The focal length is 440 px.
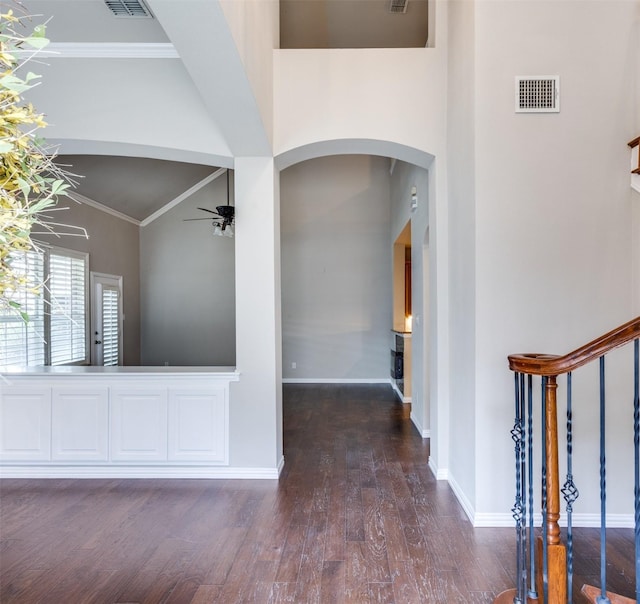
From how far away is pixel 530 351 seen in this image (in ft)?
9.34

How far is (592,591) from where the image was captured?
6.11 ft

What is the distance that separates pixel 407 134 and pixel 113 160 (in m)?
4.11

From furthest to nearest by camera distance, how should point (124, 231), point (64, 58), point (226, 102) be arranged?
point (124, 231)
point (64, 58)
point (226, 102)

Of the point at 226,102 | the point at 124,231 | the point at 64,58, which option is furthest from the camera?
the point at 124,231

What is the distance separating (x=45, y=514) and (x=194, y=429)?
1.13 meters

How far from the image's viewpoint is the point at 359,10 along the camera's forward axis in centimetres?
546

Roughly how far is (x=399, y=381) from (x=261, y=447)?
3.66m

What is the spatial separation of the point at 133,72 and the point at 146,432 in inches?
115

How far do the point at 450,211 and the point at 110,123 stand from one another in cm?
279

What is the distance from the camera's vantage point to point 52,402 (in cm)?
374

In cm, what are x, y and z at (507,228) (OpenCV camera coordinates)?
(121, -47, 287)

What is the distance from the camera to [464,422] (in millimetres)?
3137

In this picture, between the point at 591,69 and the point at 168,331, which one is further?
the point at 168,331

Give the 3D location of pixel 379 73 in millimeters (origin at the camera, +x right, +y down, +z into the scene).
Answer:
(489, -1876, 3648)

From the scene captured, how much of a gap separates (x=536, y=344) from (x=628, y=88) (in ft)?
5.66

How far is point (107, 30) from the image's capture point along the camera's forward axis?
3.26 metres

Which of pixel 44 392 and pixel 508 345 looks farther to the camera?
pixel 44 392

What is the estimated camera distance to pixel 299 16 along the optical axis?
5.56 m

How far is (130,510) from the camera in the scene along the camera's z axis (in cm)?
312

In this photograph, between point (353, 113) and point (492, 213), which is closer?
point (492, 213)

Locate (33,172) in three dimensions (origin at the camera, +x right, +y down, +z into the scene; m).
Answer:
(-0.65, -0.30, 1.01)

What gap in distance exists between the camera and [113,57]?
3482mm
